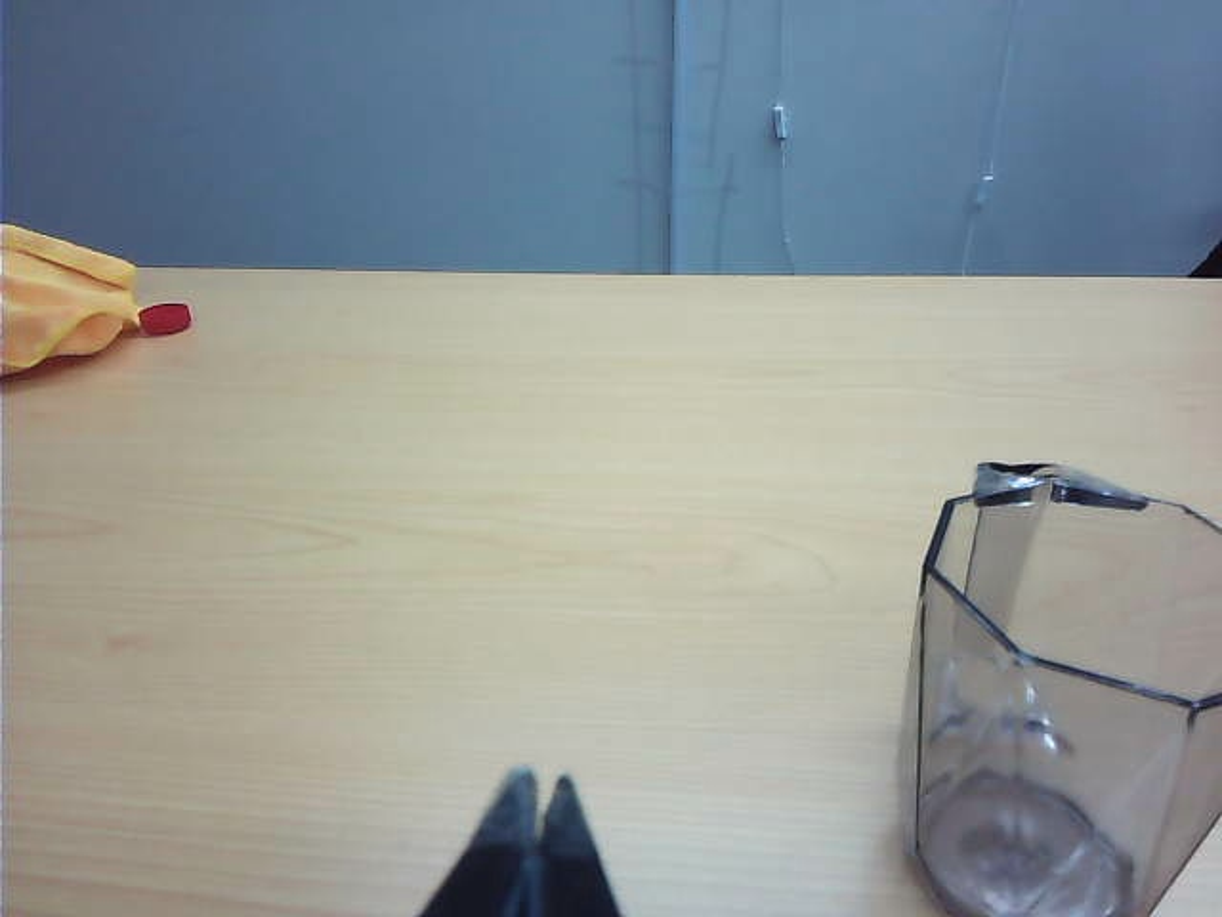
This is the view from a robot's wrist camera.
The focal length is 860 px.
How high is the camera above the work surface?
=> 226 millimetres
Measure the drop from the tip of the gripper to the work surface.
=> 146 millimetres
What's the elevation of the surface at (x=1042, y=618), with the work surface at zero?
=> 59 millimetres
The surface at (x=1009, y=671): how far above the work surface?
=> 94 millimetres
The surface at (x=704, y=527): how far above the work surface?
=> 0 millimetres
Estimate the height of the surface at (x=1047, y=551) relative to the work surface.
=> 81 millimetres
